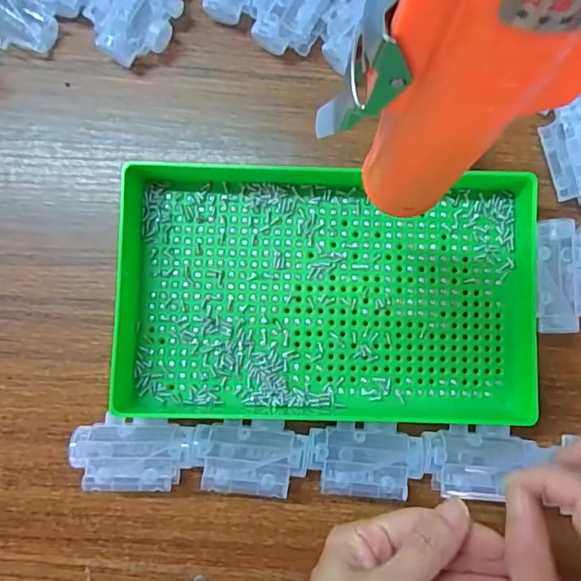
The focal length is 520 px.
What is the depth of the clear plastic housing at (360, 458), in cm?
31.3
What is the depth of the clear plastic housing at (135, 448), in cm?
31.6
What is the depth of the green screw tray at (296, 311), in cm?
31.8
